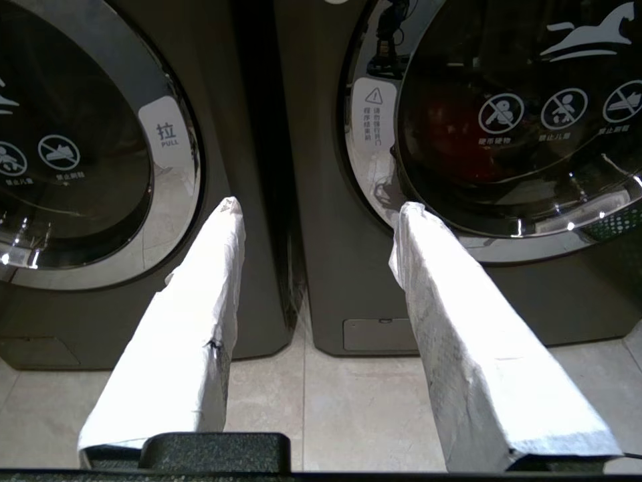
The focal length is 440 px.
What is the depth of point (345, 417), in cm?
88.5
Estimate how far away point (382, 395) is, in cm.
90.7
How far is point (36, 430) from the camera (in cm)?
94.8
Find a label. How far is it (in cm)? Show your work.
Position in the image: (374, 92)
Edges: (372, 153), (374, 80)
Size in pixels = sqrt((374 - 372)^2 + (153 - 80)^2) = 73 px
True size: about 9.6 cm
Distance from the camera = focal length * true size / size in pixels = 440 * 9.6 / 73 = 57.9 cm
